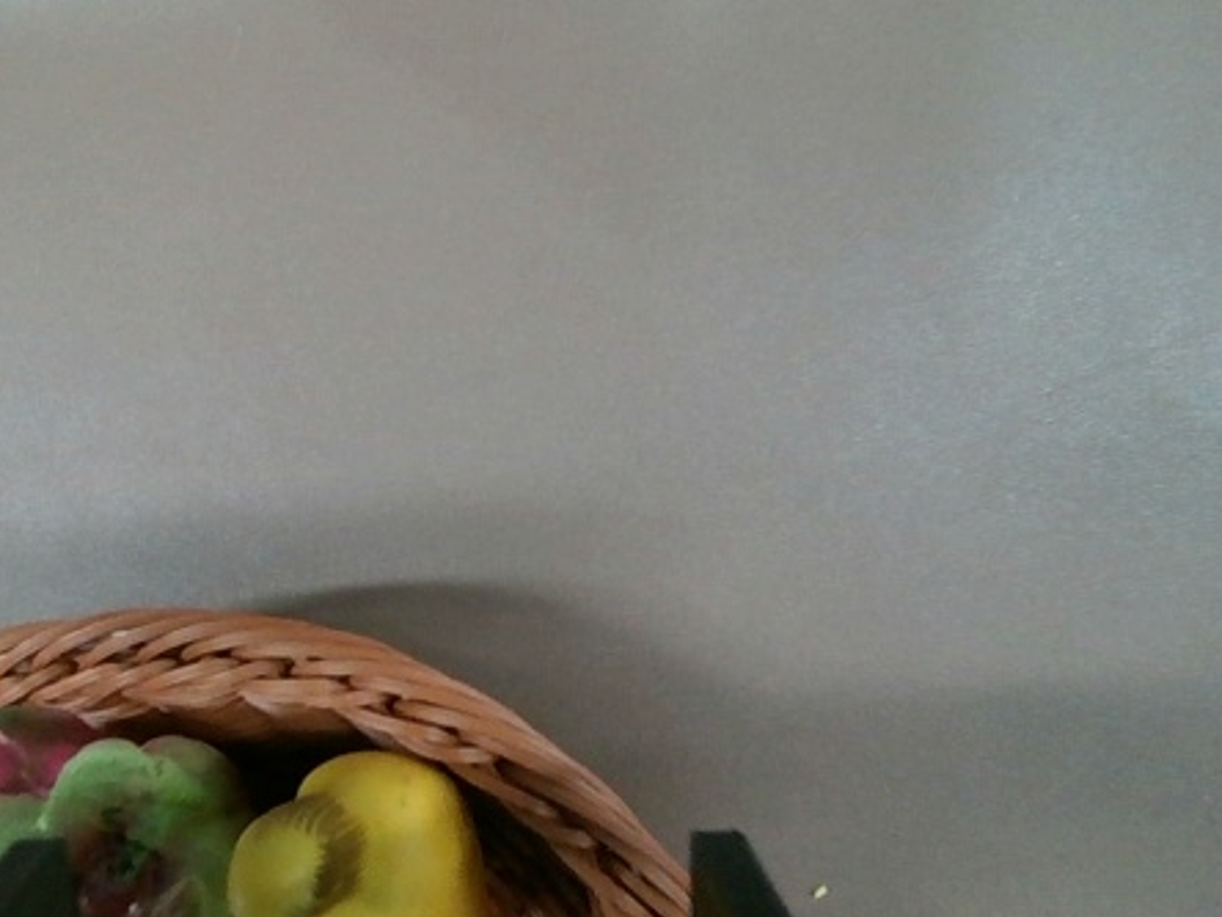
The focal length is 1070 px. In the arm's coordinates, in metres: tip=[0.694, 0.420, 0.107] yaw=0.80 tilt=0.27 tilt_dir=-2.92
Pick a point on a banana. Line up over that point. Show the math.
Banana: at (370, 863)
Where the gripper would land: (439, 792)
Offset right in the image ~ -0.010 m
Offset up in the image ~ -0.010 m
Image right, in the arm's axes = (cos(yaw), sin(yaw)) = (cos(0.80), sin(0.80)) = (0.697, 0.717)
Image up, in the arm's axes = (-sin(yaw), cos(yaw)) = (-0.717, 0.697)
Move = offset right * image right + offset up * image up = -0.010 * (0.697, 0.717) + (-0.010) * (-0.717, 0.697) = (0.000, -0.014) m
Goal = tip + move = (0.694, 0.420) + (0.000, -0.014) = (0.694, 0.406) m
Length of the move = sqrt(0.000**2 + (-0.014)**2) = 0.014 m
Lined up before moving (within 0.02 m)? 0.014 < 0.02, so yes
